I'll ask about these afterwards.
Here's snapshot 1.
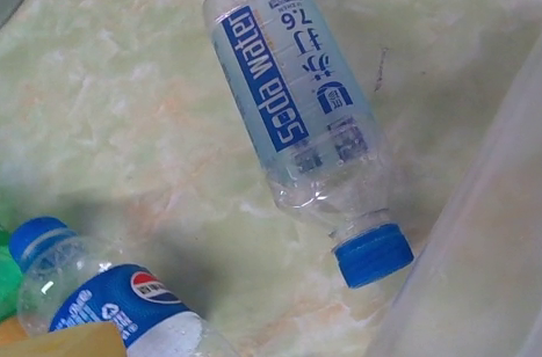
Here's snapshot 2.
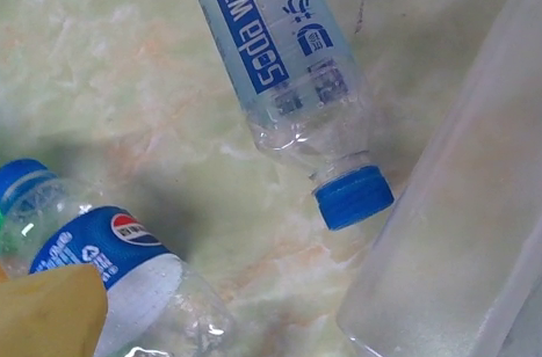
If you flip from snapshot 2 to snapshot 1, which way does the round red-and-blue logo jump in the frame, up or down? down
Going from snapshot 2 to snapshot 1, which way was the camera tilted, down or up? up
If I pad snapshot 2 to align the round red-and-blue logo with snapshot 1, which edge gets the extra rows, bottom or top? top
